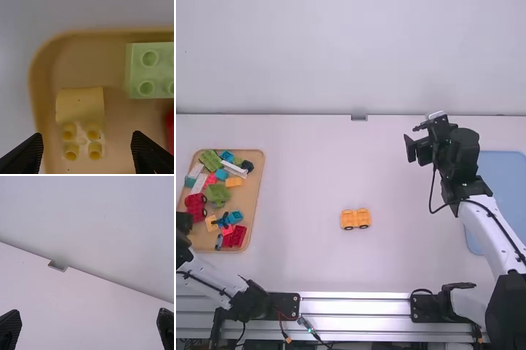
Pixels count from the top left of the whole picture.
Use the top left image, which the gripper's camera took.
Compute the up-down displacement of the curved yellow brick near (79, 104) from the gripper's pointing axis in the tool frame. Up: 0.9 inches
Quick one: lateral offset from the jaws to the square pale green brick near (161, 70)? Right: 1.6 inches
To aim at the square pale green brick near (161, 70), must I shift up or down in what my camera sees? Up
